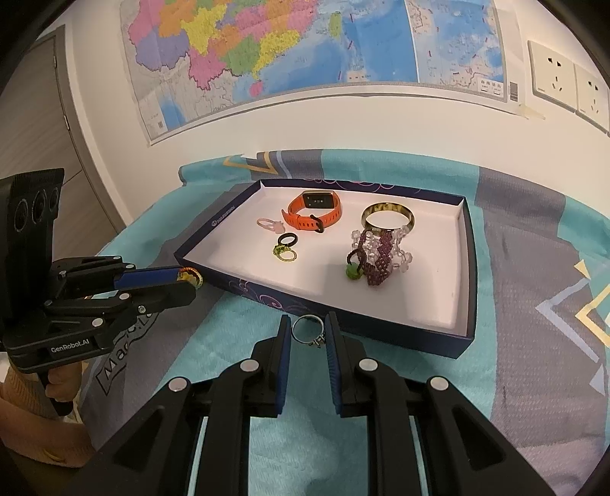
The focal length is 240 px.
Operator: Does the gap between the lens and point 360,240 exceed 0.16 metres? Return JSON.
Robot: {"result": true}
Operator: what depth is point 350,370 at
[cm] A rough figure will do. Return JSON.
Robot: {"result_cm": 8}
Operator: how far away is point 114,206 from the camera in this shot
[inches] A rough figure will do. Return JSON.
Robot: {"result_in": 41}
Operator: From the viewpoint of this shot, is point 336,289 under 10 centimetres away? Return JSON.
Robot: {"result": false}
